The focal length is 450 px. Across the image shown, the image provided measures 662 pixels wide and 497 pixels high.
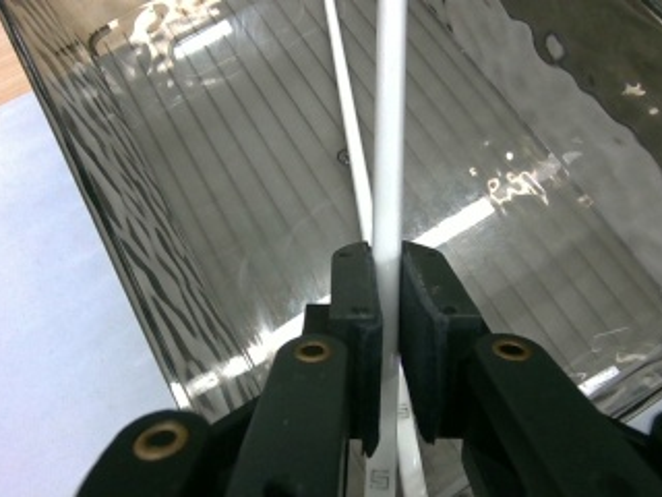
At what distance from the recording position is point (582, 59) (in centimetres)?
14.5

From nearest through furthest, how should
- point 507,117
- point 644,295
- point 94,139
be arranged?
1. point 94,139
2. point 644,295
3. point 507,117

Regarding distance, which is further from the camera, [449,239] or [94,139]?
[449,239]

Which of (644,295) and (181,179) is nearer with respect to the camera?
(644,295)

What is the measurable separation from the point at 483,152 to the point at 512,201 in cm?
2.5

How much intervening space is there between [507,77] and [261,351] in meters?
0.151

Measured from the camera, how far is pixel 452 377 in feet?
0.224

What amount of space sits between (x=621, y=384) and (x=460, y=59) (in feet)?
0.488

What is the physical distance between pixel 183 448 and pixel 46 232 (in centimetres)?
17.8

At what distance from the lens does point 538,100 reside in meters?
0.176

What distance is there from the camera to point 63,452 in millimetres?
167

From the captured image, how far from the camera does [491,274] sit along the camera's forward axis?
171mm

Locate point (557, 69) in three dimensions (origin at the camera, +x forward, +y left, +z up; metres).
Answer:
(0.158, -0.082, 0.064)

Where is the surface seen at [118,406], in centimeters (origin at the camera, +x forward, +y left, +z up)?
(17.1, 7.9, -6.0)

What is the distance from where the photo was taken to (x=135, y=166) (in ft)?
0.572

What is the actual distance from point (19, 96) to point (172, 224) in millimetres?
109

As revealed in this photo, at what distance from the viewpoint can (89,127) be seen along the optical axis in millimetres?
145

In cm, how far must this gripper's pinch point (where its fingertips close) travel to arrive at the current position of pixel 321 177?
8.6

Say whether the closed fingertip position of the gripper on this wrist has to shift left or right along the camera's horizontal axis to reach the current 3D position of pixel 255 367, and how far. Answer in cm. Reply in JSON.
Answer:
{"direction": "left", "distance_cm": 4.2}

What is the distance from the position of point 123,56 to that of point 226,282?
0.126 meters

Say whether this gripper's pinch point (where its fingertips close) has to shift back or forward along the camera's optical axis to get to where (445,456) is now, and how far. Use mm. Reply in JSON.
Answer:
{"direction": "forward", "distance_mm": 38}

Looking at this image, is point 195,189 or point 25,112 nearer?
point 195,189

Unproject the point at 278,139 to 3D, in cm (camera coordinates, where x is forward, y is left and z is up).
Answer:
(19.6, 2.3, 4.7)

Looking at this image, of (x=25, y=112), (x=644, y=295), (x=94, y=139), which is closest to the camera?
(x=94, y=139)

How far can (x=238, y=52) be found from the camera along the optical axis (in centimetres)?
21.2

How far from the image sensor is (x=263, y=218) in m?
0.186

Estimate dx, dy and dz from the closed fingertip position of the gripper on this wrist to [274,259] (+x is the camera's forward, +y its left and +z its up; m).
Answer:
(0.067, 0.036, 0.003)
